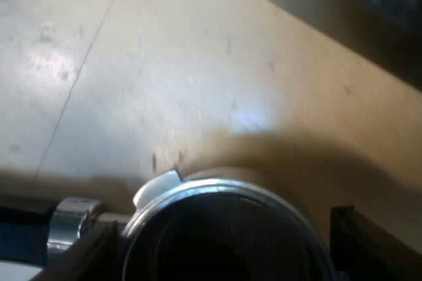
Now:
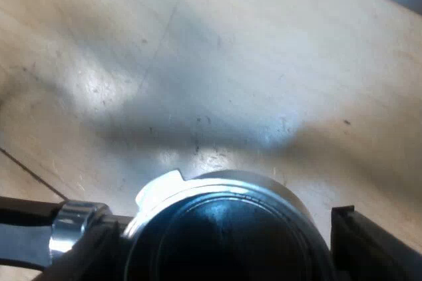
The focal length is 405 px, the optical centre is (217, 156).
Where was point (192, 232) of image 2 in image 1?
moved
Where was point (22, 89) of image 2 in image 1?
out of view
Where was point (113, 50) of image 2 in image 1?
out of view
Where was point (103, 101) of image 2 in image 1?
out of view
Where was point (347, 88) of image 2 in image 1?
hidden
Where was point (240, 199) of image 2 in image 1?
moved
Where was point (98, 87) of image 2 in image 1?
out of view
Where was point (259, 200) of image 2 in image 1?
moved
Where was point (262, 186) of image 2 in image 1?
moved
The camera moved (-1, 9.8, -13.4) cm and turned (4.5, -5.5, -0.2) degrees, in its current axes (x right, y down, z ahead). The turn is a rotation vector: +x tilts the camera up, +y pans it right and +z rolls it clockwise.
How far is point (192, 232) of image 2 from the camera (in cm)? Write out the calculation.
Match in image 1: it moved, so can't triangulate
Depth by eye ≈ 12.9 cm
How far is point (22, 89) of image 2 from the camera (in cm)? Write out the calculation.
Match in image 1: out of view, so can't triangulate
Depth by eye ≈ 34.2 cm
